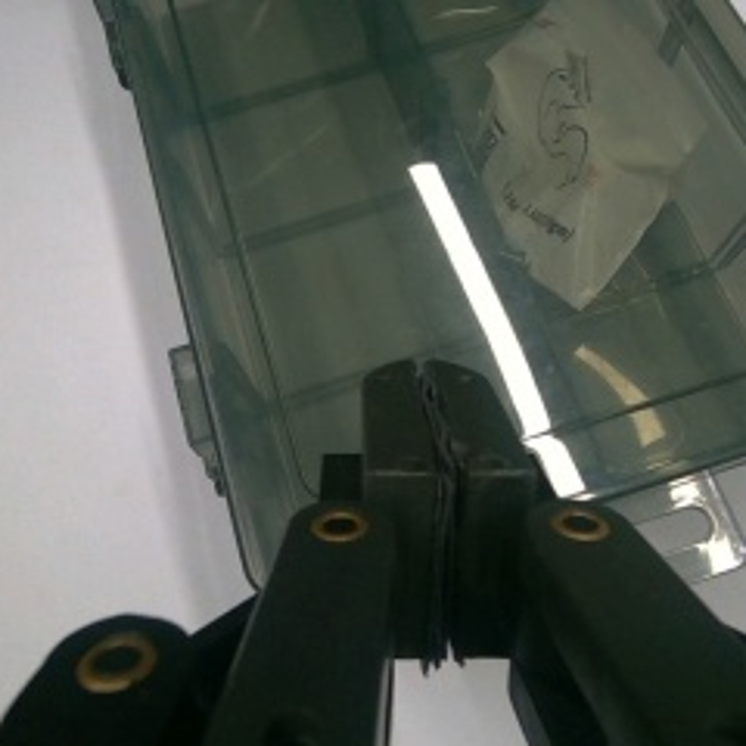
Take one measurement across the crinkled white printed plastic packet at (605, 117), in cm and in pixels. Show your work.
Physical size ≈ 5.6 cm
Edge pixels: (500, 217), (663, 64)
Apparent size = √((663 - 500)² + (217 - 64)²) = 224 px
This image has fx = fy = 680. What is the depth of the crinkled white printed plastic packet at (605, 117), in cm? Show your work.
Depth = focal length × physical size / apparent size = 680 × 5.6 / 224 = 17.0 cm
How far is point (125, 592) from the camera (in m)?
0.16
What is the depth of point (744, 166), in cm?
15.5
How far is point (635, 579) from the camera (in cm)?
6.2
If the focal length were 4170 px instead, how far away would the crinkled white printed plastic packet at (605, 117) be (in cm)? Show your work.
Depth = focal length × physical size / apparent size = 4170 × 5.6 / 224 = 104.2 cm
